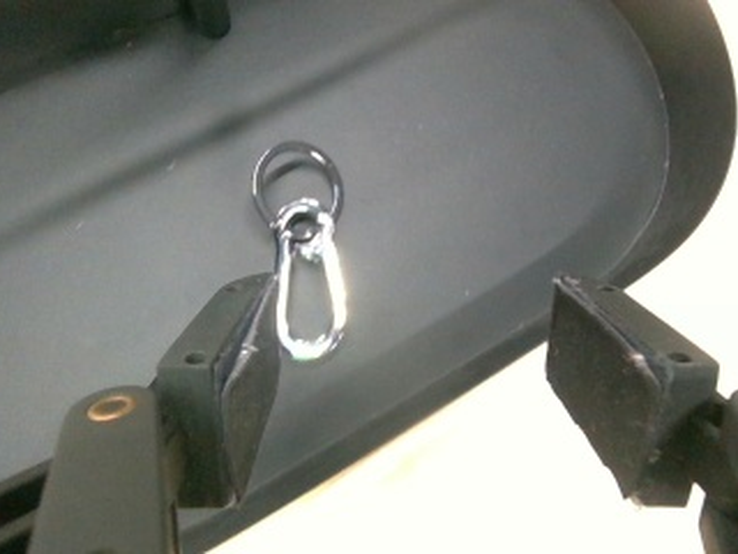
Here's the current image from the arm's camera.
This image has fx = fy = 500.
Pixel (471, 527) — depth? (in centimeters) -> About 15.2cm.
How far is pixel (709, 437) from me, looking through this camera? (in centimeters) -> About 6.7cm.
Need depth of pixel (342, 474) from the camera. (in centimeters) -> About 14.9cm.
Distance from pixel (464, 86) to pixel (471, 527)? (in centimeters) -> About 14.7cm.
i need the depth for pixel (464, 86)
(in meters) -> About 0.179m.
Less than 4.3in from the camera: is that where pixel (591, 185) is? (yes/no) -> No.
